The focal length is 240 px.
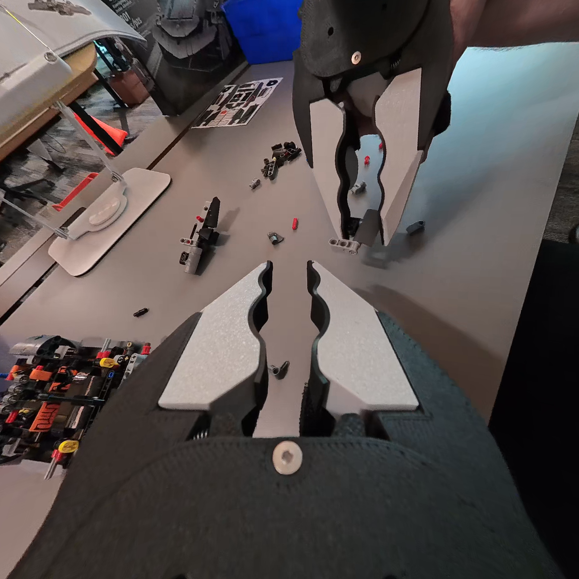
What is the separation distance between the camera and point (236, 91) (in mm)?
519

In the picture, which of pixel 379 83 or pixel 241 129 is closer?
pixel 379 83

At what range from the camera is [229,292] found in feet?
0.34

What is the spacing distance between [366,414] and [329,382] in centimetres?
1.2

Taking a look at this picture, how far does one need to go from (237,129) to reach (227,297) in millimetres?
453

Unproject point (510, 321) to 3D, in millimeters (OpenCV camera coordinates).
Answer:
(155, 23, 170)

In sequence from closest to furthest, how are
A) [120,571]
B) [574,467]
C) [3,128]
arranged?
[120,571], [574,467], [3,128]

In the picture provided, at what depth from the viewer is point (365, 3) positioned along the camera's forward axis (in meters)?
0.13

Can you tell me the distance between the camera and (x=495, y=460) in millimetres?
52

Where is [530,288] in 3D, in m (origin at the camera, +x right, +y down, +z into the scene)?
(0.185, -0.001, 0.187)

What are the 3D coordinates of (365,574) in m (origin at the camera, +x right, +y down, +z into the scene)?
(0.011, 0.043, 0.036)

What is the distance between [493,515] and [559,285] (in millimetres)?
203

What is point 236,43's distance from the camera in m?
0.57

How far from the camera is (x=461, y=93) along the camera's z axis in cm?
29.9

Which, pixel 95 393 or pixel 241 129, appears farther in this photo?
pixel 241 129

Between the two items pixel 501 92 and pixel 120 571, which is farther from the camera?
pixel 501 92

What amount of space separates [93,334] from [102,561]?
339 mm

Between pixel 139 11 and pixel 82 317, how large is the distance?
21.82 inches

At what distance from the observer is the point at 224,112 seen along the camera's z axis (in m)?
0.49

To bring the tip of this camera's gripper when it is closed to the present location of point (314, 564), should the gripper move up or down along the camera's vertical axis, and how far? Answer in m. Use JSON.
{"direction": "down", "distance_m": 0.057}

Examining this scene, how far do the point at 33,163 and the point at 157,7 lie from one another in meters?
4.75

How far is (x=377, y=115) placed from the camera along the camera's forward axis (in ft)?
0.49

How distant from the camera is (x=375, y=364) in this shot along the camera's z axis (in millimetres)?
73

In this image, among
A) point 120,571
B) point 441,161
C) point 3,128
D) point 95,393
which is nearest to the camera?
point 120,571

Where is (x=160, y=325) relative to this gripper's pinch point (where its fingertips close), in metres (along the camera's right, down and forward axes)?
(-0.144, 0.056, 0.120)

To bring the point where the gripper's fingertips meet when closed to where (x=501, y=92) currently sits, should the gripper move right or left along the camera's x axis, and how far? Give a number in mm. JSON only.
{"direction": "right", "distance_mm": 242}

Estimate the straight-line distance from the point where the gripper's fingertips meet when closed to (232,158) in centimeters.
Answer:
32.7
